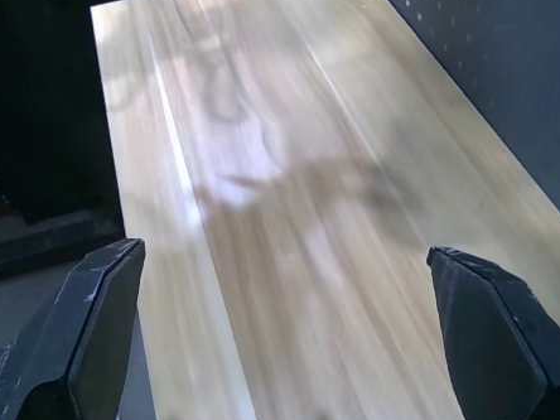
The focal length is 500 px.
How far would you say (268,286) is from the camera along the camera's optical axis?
32.0cm

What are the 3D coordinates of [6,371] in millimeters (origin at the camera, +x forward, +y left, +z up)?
(74, 42, -25)

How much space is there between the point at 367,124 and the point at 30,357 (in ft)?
1.206

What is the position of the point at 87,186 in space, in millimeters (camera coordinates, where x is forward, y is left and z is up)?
(1064, 418, 51)

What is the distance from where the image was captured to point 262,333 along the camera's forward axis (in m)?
0.300

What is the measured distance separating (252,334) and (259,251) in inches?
2.38

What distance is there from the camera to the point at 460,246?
34.0 centimetres

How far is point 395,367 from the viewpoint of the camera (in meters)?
0.287

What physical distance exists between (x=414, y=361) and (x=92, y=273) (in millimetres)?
236

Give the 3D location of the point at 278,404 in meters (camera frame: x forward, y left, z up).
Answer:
(0.273, 0.001, -0.108)

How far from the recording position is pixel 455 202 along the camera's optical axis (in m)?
0.365

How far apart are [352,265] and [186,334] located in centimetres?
11.6

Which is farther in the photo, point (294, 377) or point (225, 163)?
point (225, 163)

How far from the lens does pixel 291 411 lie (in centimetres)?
27.1

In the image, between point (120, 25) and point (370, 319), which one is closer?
point (370, 319)

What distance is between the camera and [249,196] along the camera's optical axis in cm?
36.7

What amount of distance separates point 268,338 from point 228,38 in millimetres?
309

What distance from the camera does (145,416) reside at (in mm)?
872

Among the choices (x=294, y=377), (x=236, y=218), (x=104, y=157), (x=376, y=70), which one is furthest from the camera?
(x=104, y=157)

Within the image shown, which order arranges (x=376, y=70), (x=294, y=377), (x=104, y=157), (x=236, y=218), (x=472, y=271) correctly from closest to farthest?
(x=472, y=271) → (x=294, y=377) → (x=236, y=218) → (x=376, y=70) → (x=104, y=157)

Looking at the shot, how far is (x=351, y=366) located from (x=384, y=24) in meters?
0.346

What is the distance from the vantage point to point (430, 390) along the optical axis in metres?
0.278
